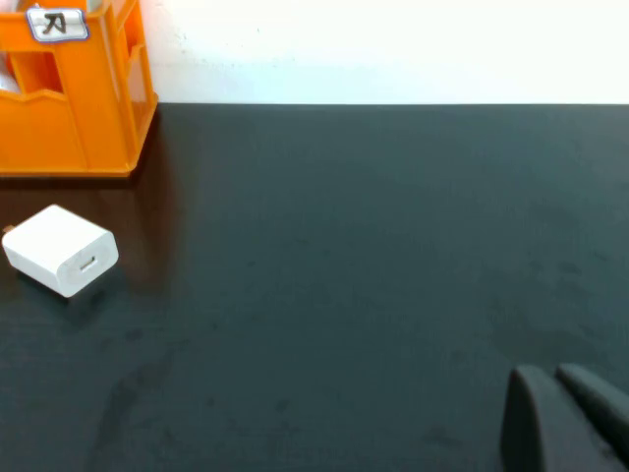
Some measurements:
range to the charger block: 15 in
